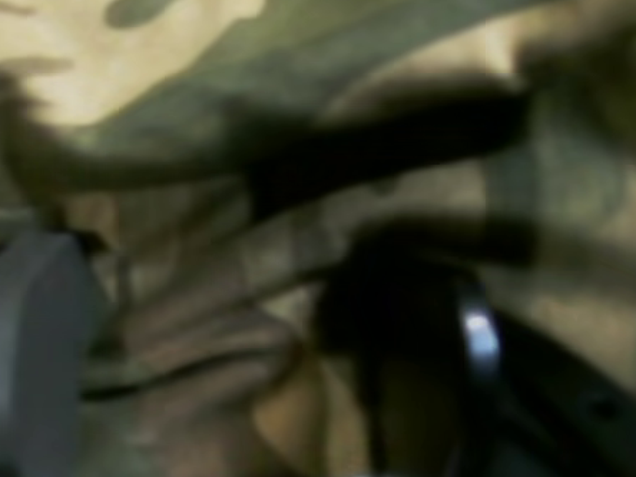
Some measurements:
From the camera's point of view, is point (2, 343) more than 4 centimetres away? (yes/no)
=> Yes
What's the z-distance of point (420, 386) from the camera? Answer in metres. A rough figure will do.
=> 0.09
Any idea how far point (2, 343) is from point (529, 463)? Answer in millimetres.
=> 54
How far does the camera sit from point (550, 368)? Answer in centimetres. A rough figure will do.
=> 8
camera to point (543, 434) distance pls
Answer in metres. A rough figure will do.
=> 0.08
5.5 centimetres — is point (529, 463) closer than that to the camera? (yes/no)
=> No
